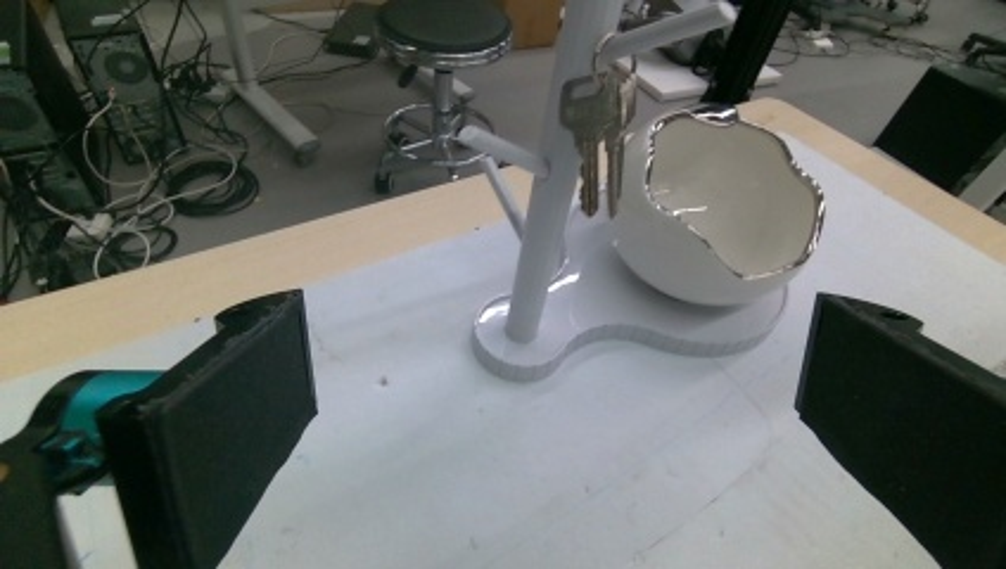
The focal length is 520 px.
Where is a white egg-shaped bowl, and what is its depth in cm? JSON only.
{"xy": [722, 202], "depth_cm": 36.6}
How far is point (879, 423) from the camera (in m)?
0.077
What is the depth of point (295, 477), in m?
0.256
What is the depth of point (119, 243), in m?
1.176
